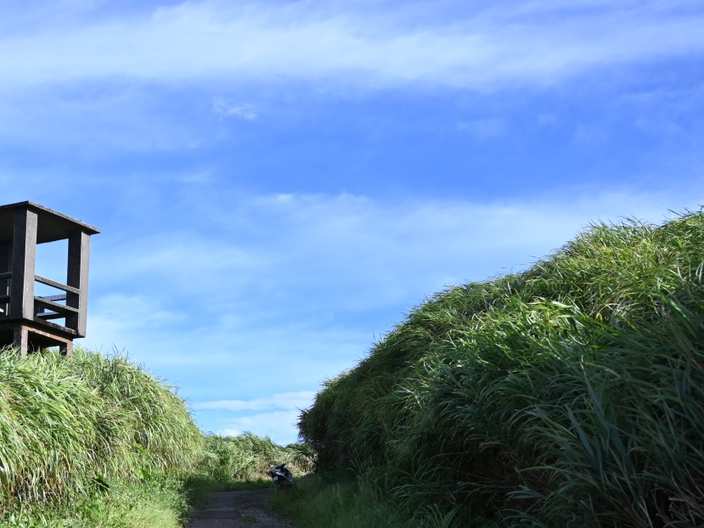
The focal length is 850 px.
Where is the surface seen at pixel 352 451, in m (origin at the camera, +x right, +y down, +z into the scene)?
(-0.02, 3.12, 14.27)

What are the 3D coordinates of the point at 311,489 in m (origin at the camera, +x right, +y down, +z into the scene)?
(-0.79, 4.27, 16.12)

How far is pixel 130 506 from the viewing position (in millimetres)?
12258

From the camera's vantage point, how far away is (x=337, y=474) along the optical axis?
15581 millimetres

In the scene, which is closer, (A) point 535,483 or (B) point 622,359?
(B) point 622,359

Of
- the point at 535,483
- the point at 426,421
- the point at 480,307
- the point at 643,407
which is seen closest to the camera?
the point at 643,407

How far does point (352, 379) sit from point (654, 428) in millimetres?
11108

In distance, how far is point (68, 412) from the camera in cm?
1044

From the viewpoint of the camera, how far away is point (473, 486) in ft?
27.7

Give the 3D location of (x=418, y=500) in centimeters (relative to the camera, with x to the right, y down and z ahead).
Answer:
(65, 241, 882)

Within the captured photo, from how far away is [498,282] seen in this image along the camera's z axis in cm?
1240

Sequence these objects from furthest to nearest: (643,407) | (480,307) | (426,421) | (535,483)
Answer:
(480,307) > (426,421) > (535,483) > (643,407)

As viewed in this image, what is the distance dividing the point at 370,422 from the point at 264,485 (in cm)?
1374

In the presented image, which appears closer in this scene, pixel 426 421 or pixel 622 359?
pixel 622 359

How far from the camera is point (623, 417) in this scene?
5498mm

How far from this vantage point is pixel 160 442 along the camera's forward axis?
18.0 metres

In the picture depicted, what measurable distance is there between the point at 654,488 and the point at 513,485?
2698 millimetres

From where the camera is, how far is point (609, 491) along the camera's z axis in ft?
17.5

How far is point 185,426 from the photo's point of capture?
1960 cm

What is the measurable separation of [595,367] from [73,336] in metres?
13.9

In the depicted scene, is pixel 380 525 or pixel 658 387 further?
pixel 380 525

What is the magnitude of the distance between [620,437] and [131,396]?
14.1 metres

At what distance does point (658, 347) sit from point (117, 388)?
14194 mm
